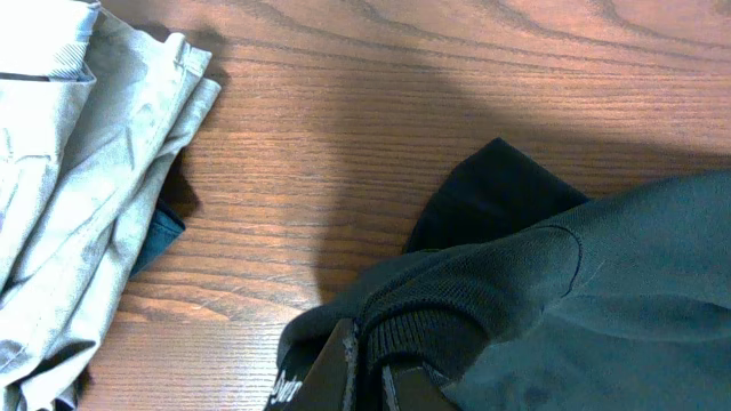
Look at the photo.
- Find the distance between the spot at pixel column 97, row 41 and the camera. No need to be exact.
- ~24cm
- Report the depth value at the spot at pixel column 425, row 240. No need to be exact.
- ~27cm
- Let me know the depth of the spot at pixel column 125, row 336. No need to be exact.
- ~27cm
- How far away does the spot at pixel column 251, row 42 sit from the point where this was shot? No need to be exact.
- ~29cm
